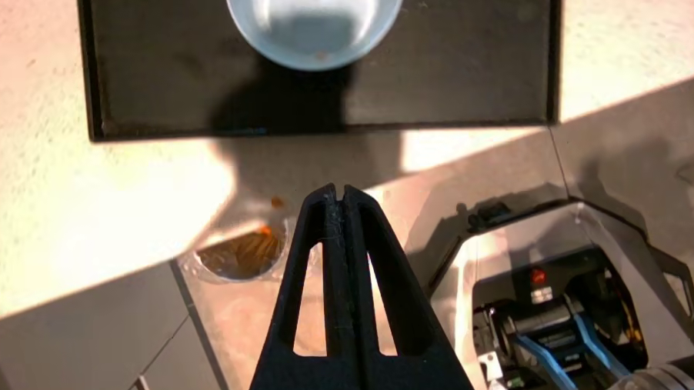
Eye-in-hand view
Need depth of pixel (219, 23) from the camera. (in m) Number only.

0.380

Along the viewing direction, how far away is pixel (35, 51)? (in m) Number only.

0.376

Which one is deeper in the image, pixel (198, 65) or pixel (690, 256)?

pixel (690, 256)

